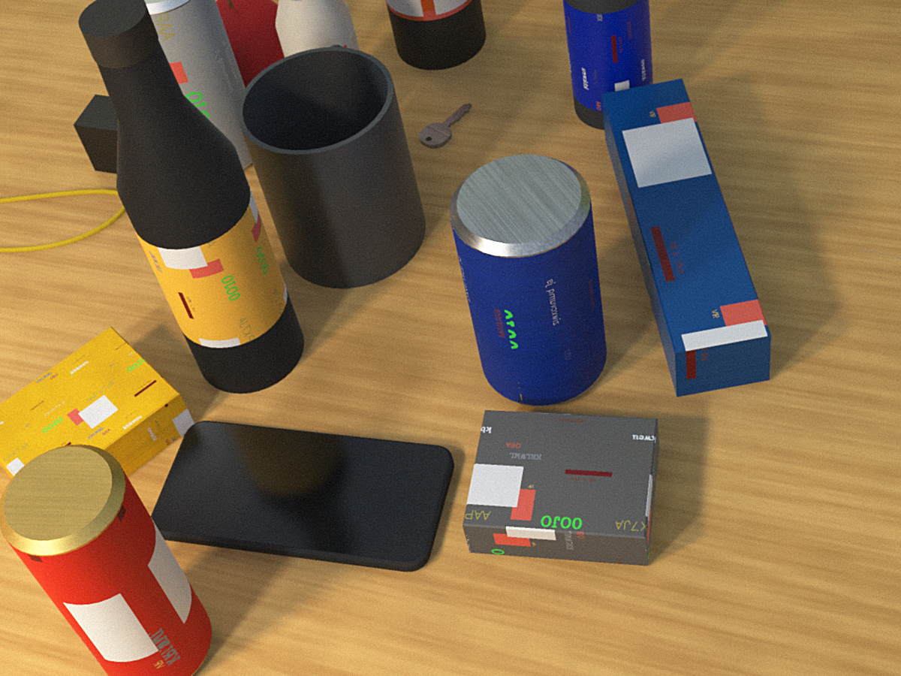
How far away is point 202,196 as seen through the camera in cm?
65.2

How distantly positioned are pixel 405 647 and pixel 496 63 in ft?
1.35

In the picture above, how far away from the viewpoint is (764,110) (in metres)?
0.84

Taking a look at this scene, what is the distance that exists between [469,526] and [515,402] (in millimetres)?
94

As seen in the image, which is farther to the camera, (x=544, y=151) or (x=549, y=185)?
(x=544, y=151)

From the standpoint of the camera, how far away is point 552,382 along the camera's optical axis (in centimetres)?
70.2

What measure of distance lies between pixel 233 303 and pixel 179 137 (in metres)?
0.10

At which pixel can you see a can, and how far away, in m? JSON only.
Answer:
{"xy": [104, 563], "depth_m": 0.565}

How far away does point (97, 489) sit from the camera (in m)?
0.56

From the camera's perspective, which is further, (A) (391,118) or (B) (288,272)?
(B) (288,272)

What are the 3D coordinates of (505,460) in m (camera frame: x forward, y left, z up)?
(0.672, -0.027, -0.059)

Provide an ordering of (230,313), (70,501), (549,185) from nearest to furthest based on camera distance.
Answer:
(70,501) < (549,185) < (230,313)

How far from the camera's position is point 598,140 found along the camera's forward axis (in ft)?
2.76

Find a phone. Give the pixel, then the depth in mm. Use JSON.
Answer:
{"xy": [305, 495], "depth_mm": 699}

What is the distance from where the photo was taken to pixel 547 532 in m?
0.65

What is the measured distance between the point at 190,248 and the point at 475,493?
17.9cm

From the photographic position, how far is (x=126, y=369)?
741 millimetres

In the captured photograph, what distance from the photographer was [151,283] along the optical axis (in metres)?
0.82

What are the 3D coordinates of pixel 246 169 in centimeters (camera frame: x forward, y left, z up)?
(87.2, 12.7, 10.5)
